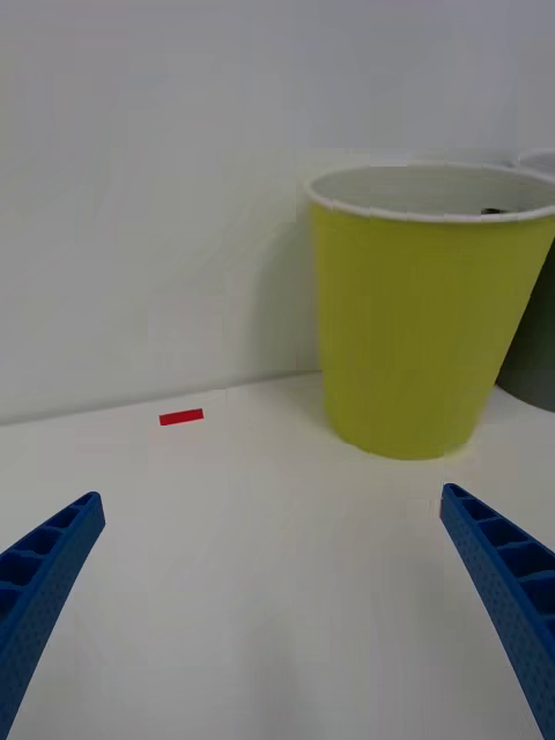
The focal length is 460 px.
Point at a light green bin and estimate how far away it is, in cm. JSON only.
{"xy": [427, 348], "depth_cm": 34.8}
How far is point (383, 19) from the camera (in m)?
0.38
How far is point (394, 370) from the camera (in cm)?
36.7
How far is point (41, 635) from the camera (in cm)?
10.2
